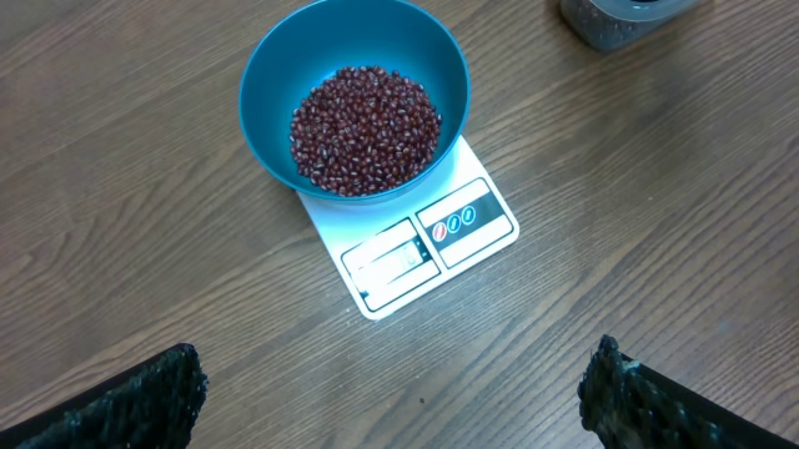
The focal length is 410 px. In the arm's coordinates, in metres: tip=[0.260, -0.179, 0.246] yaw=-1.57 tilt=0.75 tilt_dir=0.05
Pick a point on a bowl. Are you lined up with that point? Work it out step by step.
Bowl: at (340, 33)
Going straight down, the gripper lands at: (412, 353)
Offset right in the image ≈ -0.059 m
Offset up in the image ≈ 0.251 m
Image right, in the arm's axes = (cos(yaw), sin(yaw)) = (cos(-1.57), sin(-1.57)) = (0.001, -1.000)
Image up, in the arm's axes = (-sin(yaw), cos(yaw)) = (1.000, 0.001)
Move = offset right · image right + offset up · image up = -0.059 · (0.001, -1.000) + 0.251 · (1.000, 0.001) = (0.251, 0.059) m
Goal = tip + move = (0.260, -0.179) + (0.251, 0.059) = (0.511, -0.120) m
Length of the move = √(0.251² + 0.059²) = 0.258 m
Lined up (within 0.02 m)? 0.258 ≥ 0.02, so no
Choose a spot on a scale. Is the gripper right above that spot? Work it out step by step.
Scale: at (403, 242)
Going straight down, the gripper lands at: (412, 353)
Offset right in the image ≈ -0.007 m
Offset up in the image ≈ 0.089 m
Image right, in the arm's axes = (cos(yaw), sin(yaw)) = (cos(-1.57), sin(-1.57)) = (0.001, -1.000)
Image up, in the arm's axes = (-sin(yaw), cos(yaw)) = (1.000, 0.001)
Move = offset right · image right + offset up · image up = -0.007 · (0.001, -1.000) + 0.089 · (1.000, 0.001) = (0.089, 0.007) m
Goal = tip + move = (0.260, -0.179) + (0.089, 0.007) = (0.349, -0.172) m
Length of the move = √(0.089² + 0.007²) = 0.089 m
Lined up (within 0.02 m)? 0.089 ≥ 0.02, so no
